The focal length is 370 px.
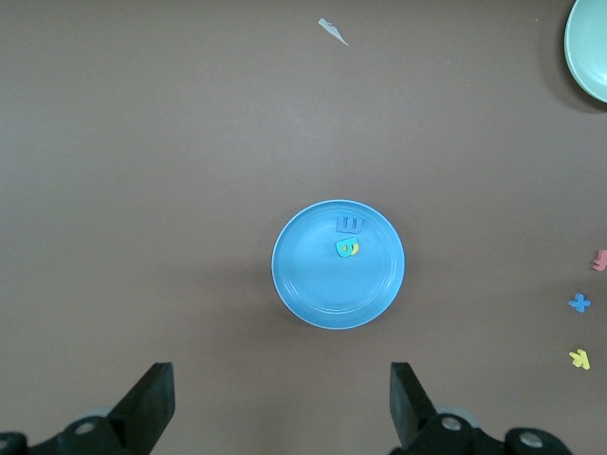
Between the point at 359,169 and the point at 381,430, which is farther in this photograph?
the point at 381,430

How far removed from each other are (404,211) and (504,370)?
12.22 inches

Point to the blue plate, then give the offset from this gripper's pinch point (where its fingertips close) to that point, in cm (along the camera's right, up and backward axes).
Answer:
(313,285), offset (2.1, -2.1, -40.5)

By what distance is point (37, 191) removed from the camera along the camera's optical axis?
0.558m

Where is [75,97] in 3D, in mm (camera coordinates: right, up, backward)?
(-343, 200, -540)

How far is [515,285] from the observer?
57.6 cm

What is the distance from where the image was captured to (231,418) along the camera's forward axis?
605 mm

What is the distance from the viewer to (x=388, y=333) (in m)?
0.586

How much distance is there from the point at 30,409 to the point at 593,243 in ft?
3.099

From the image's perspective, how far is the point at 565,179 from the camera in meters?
0.555

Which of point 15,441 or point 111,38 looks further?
point 111,38

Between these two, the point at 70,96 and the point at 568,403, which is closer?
the point at 70,96

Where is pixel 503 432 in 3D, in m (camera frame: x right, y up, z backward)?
(0.328, -0.335, -0.607)

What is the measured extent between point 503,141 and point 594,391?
0.439m

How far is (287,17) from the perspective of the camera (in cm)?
52.7

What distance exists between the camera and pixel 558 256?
0.570 m

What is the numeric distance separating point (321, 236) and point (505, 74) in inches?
14.18

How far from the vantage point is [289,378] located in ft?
1.956
